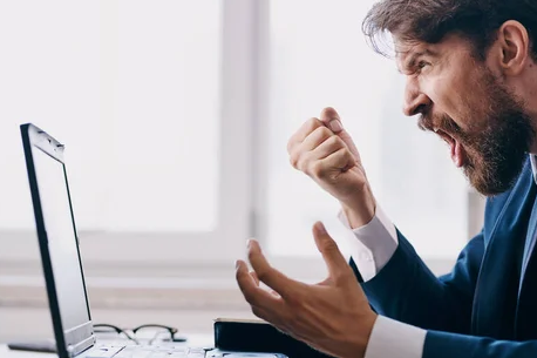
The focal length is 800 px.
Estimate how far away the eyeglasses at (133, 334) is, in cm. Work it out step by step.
Edge pixels: (94, 332), (177, 333)
Real span ≈ 15.8 cm
Apparent span = √((177 − 94)² + (333 − 332)²) = 83 px
Depth = focal length × real span / apparent span = 800 × 15.8 / 83 = 152.3 cm
